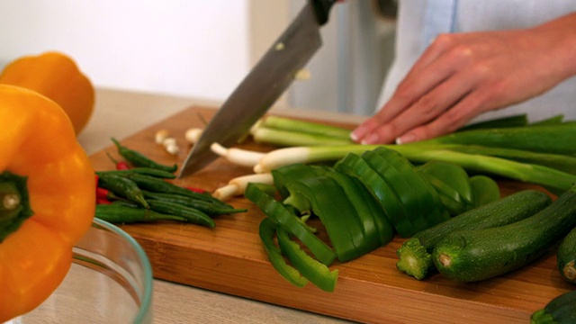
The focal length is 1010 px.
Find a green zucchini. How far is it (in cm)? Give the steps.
Location: (468, 220)
Endpoints: (396, 264), (545, 193)
Size in the image = sqrt((545 - 396)^2 + (264 - 193)^2) = 165 px
Physical size ≈ 14.0 cm
Distance from the camera = focal length * physical size / size in the image = 1010 * 14.0 / 165 = 85.7 cm
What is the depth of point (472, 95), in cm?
108.7
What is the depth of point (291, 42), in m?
1.179
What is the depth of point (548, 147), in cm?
104.4
